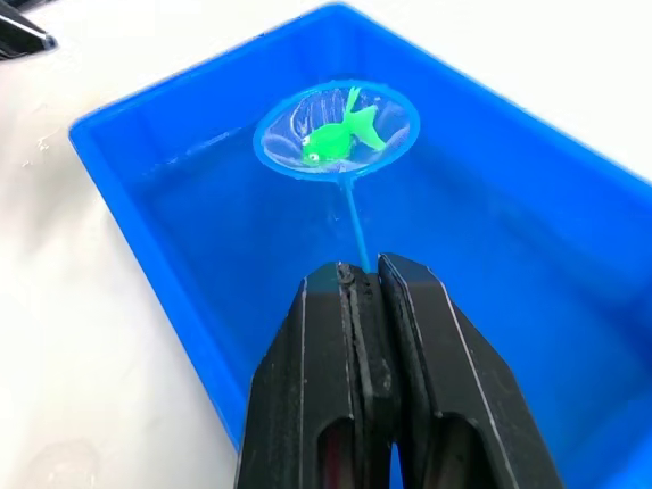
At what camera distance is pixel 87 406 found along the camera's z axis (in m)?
0.246

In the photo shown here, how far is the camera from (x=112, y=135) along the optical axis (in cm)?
28.0

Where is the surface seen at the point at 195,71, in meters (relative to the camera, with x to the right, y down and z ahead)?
(-0.086, -0.114, 0.291)

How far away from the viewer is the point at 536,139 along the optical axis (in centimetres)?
21.7

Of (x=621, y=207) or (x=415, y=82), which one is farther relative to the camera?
(x=415, y=82)

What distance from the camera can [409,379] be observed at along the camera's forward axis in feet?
0.204

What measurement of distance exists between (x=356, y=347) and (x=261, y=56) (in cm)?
28.3

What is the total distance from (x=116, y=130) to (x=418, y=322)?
0.272 metres

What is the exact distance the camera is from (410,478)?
6.2 cm

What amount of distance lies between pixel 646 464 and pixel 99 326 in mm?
275

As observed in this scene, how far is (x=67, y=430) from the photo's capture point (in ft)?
0.786

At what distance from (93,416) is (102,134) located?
0.541 feet

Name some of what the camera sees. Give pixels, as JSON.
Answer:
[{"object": "net", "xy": [337, 133]}]

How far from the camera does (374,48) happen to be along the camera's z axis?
11.68 inches

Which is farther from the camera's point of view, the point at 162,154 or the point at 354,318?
the point at 162,154

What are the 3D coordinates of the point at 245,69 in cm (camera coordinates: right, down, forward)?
(-5.6, -12.0, 30.4)

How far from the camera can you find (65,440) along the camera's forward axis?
23.6cm

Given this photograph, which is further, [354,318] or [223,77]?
[223,77]
